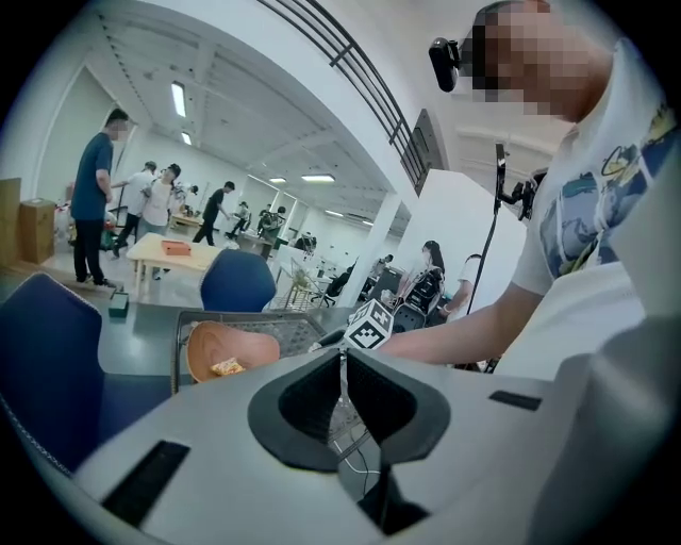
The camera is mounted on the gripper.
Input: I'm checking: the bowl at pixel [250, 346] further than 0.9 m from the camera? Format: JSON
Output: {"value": false}
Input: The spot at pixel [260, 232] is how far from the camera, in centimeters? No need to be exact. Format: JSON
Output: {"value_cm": 378}
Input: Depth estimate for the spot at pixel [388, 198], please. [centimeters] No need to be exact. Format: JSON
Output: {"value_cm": 285}
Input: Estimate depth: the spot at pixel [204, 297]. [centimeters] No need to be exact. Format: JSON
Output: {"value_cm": 69}
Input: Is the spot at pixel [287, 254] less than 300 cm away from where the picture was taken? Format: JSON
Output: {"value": false}
